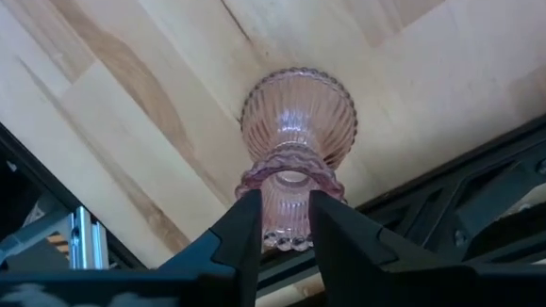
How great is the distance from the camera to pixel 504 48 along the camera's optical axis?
0.509 ft

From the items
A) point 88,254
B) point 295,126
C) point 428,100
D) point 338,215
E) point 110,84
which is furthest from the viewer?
point 88,254

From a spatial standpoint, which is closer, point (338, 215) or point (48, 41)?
point (338, 215)

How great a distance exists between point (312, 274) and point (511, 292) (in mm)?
188

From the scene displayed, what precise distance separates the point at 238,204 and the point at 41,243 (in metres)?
0.24

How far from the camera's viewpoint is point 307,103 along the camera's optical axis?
6.21 inches

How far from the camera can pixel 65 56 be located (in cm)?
18.5

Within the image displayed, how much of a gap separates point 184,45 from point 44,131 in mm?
126

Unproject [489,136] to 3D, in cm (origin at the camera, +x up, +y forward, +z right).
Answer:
(1.0, 17.3, 12.0)

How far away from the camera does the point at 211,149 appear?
199 millimetres

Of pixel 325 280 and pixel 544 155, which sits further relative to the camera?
pixel 544 155

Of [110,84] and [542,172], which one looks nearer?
[542,172]

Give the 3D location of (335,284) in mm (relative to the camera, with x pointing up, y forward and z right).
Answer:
(-35, 83, 17)

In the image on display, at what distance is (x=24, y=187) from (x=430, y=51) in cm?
29.2

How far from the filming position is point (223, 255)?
0.06 meters

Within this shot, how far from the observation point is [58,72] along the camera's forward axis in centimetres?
19.0

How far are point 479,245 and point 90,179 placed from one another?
26.2 centimetres

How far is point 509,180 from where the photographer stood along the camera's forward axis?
156 millimetres

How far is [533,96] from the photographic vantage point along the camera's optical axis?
16.2 centimetres

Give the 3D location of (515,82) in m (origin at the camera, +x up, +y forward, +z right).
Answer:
(0.037, 0.161, 0.125)

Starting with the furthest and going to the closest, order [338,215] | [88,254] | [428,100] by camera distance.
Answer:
[88,254] → [428,100] → [338,215]

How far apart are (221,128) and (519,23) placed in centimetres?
16.4

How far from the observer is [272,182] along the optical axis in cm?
12.0
